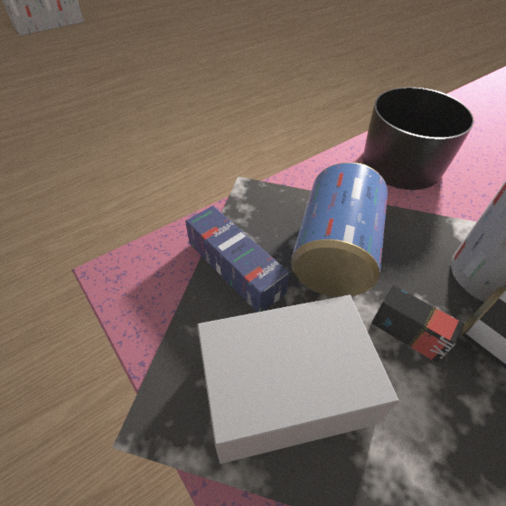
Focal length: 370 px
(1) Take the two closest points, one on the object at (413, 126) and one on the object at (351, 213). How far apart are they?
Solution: 68 millimetres
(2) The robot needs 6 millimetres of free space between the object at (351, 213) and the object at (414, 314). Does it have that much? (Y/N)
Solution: Y
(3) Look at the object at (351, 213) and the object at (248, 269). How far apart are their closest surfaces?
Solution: 8 millimetres
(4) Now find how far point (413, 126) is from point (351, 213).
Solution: 253 millimetres
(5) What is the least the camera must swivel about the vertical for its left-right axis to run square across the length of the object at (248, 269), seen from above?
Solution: 42 degrees
